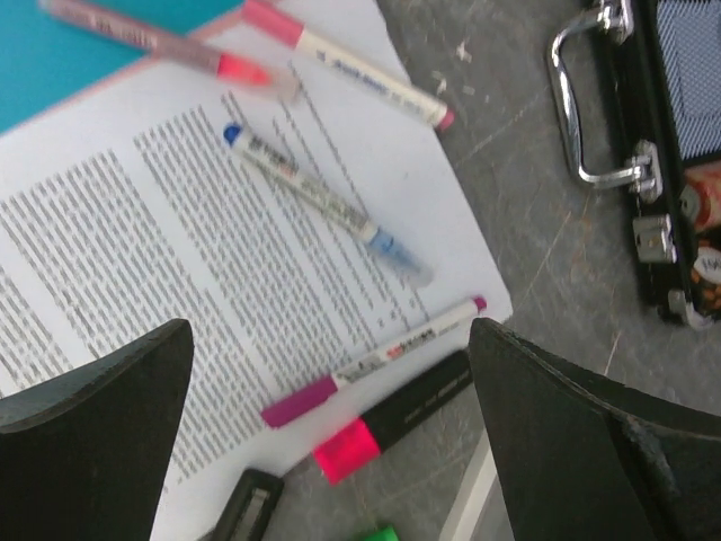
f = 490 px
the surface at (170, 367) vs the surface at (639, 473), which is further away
surface at (170, 367)

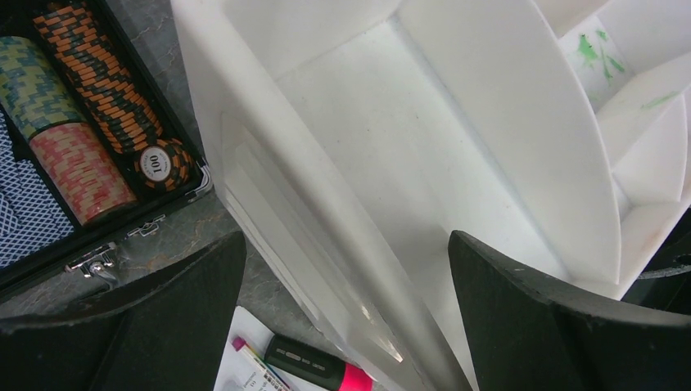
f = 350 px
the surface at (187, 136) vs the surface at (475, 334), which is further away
surface at (187, 136)

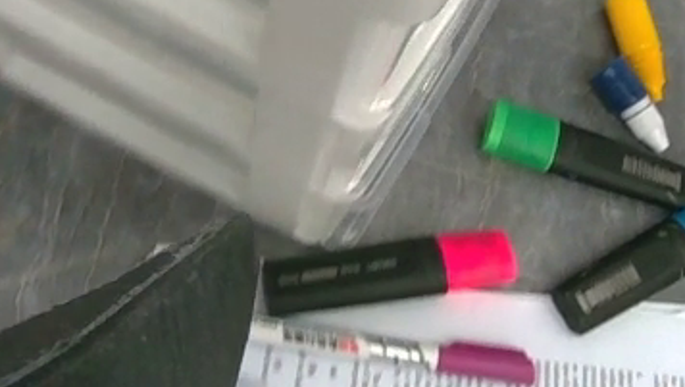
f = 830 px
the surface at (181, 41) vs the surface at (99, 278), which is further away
surface at (99, 278)

